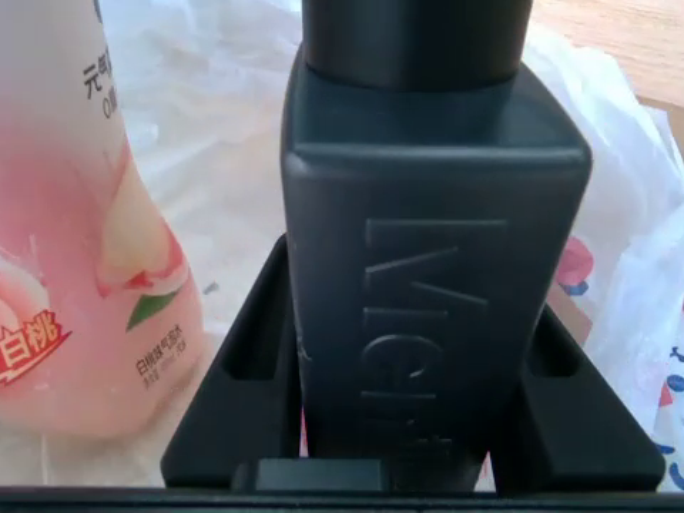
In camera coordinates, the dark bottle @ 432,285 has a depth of 62mm.
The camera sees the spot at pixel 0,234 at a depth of 95mm.
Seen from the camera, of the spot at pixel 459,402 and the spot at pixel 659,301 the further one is the spot at pixel 659,301.
